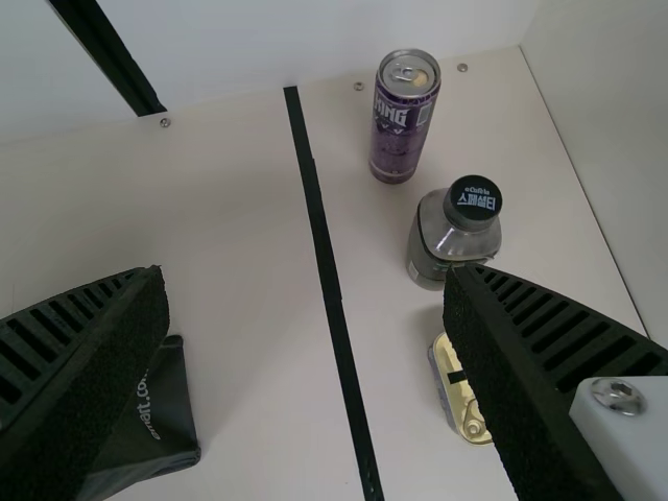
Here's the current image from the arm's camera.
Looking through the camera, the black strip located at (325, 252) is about 0.463 m away.
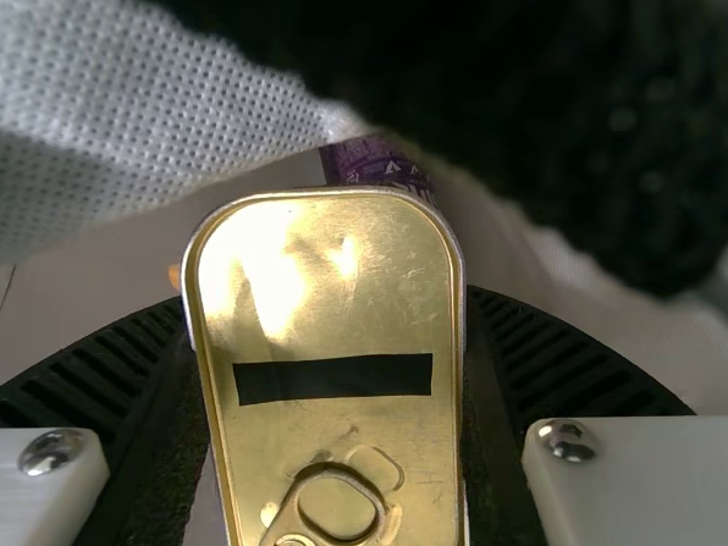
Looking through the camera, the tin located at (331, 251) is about 0.092 m away.
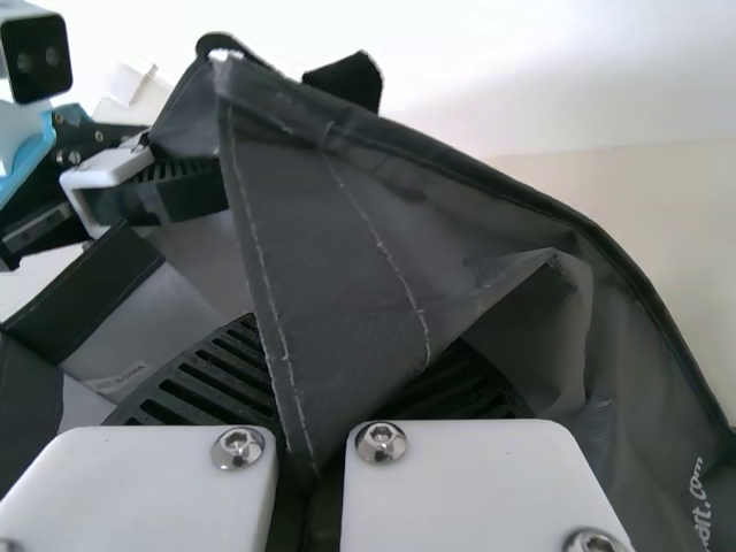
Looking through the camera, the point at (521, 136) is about 0.523 m away.
